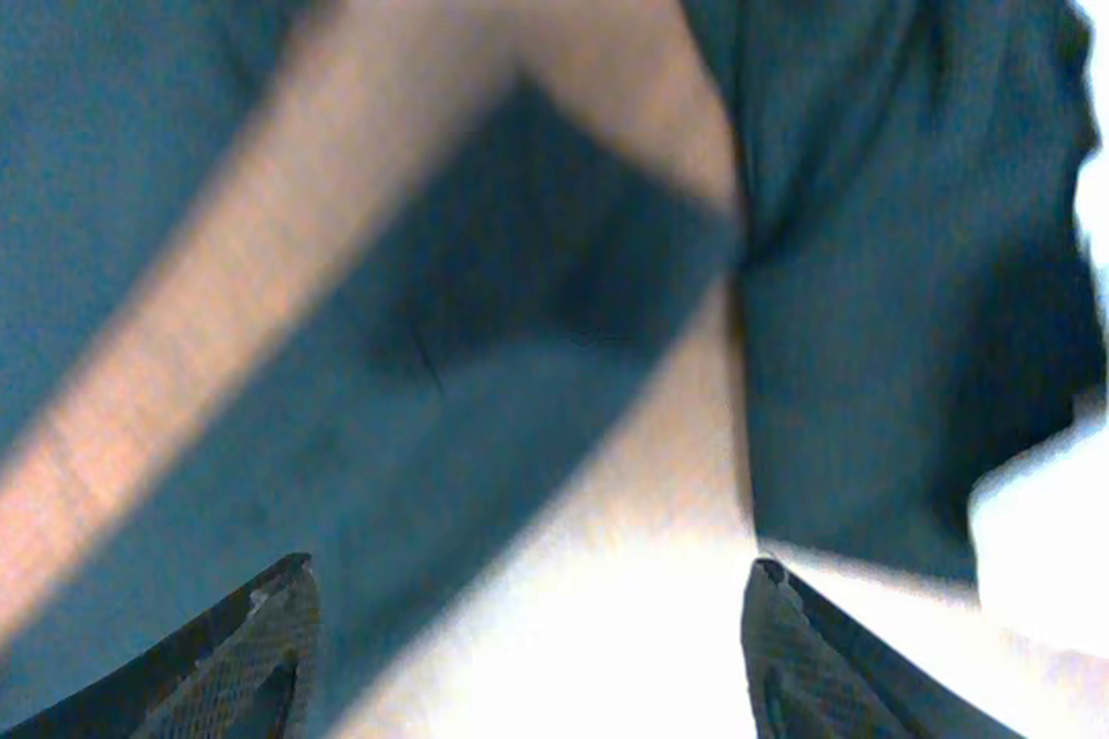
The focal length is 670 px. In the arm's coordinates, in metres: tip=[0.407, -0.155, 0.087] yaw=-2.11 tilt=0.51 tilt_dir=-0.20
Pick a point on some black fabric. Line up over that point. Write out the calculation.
Black fabric: at (910, 109)
Spot straight below the gripper: (594, 508)
Offset right in the image ≈ 0.076 m
Offset up in the image ≈ 0.099 m
Image right, in the arm's axes = (cos(yaw), sin(yaw)) = (cos(-2.11), sin(-2.11)) = (-0.513, -0.858)
Image up, in the arm's axes = (-sin(yaw), cos(yaw)) = (0.858, -0.513)
Move = offset right × image right + offset up × image up = 0.076 × (-0.513, -0.858) + 0.099 × (0.858, -0.513) = (0.046, -0.116) m
Target = tip + move = (0.407, -0.155) + (0.046, -0.116) = (0.453, -0.271) m
Distance to move = √(0.046² + (-0.116)²) = 0.125 m
Lined up already (within 0.02 m)? 0.125 ≥ 0.02, so no
